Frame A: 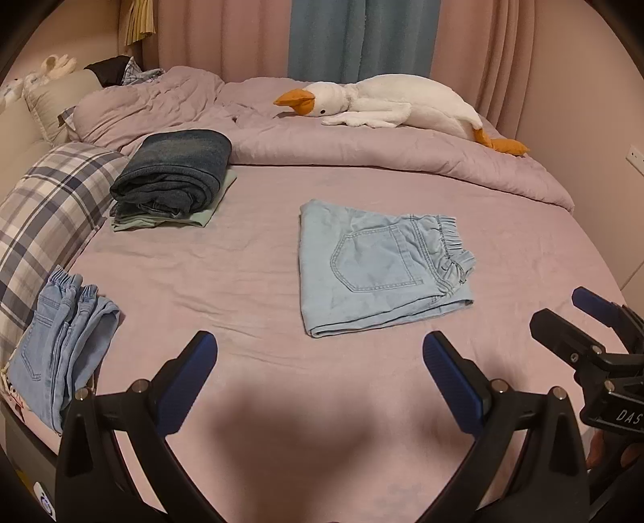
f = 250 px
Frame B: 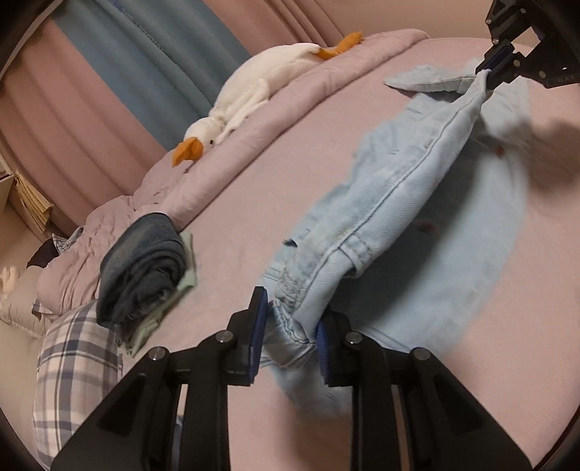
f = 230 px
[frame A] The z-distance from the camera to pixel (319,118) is 63.5 centimeters.
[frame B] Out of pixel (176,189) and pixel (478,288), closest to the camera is pixel (478,288).
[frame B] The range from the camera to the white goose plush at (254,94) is 60.1 centimeters.
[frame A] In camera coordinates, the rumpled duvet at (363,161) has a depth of 53.3 centimeters.
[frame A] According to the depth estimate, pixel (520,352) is 24.1 centimeters from the camera.
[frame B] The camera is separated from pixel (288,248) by 17.1 centimeters.
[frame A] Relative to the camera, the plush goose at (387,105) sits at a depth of 60.8 centimeters.
